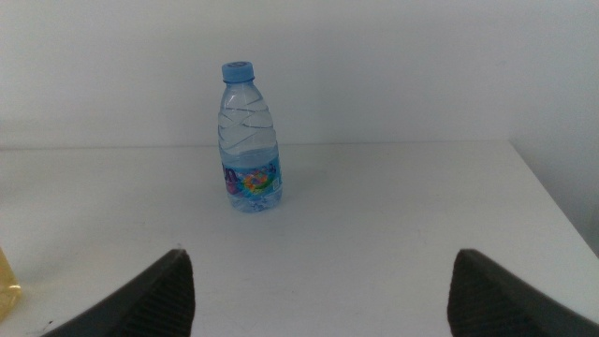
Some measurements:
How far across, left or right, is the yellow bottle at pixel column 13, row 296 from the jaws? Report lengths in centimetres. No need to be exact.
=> Left by 26 cm
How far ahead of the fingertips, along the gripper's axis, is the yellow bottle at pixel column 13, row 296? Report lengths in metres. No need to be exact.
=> 0.21 m
